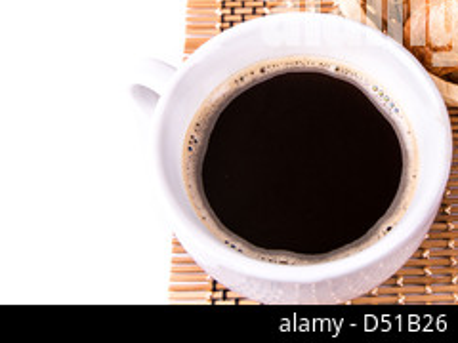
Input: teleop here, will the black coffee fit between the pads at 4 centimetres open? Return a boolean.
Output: False
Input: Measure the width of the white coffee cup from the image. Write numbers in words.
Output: Ten centimetres
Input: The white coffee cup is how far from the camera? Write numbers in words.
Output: Forty-two centimetres
